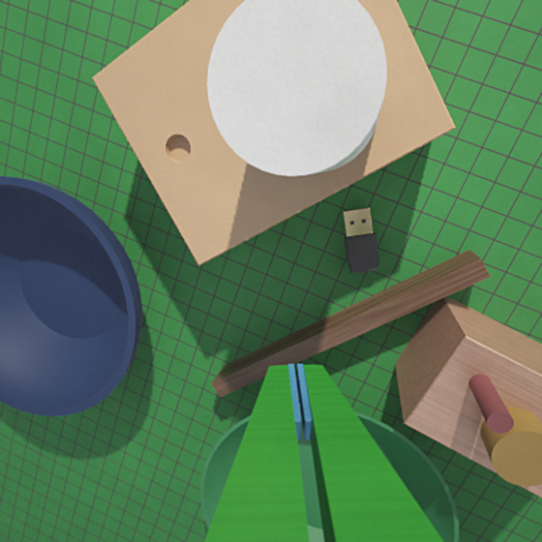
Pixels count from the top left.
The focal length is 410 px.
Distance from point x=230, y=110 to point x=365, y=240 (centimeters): 10.7 centimetres
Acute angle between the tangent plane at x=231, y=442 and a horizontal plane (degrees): 52 deg
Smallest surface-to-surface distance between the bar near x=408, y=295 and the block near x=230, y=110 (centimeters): 5.3 centimetres
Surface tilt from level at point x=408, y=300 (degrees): 0 deg
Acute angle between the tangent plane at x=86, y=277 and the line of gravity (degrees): 90 deg
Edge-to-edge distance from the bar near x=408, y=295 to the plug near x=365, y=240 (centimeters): 1.2 centimetres
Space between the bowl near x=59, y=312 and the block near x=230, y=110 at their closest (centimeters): 3.6 centimetres
